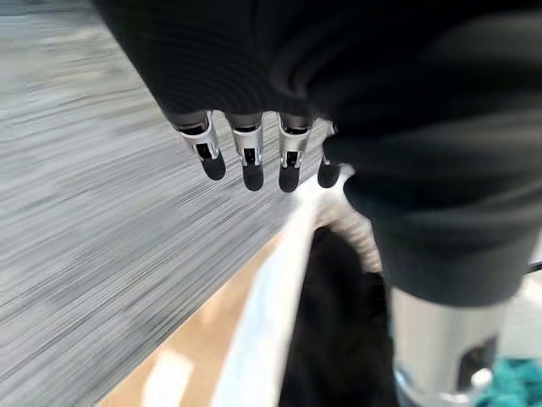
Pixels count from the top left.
3D dist the spot at <52, 150> to the spot at <395, 314>	89 centimeters
distance camera to the spot at <512, 264>	5 centimeters
the spot at <52, 150> depth estimate	69 centimeters
